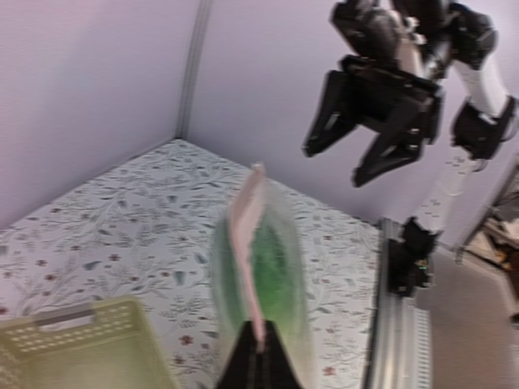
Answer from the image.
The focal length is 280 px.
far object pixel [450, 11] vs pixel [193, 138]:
pixel [193, 138]
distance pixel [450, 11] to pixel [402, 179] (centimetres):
59.9
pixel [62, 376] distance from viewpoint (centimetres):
24.6
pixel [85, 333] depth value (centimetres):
28.9
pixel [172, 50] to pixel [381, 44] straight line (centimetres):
70.7
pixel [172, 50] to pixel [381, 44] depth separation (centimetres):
54.7
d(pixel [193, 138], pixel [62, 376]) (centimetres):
81.4
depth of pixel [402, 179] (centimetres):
73.0
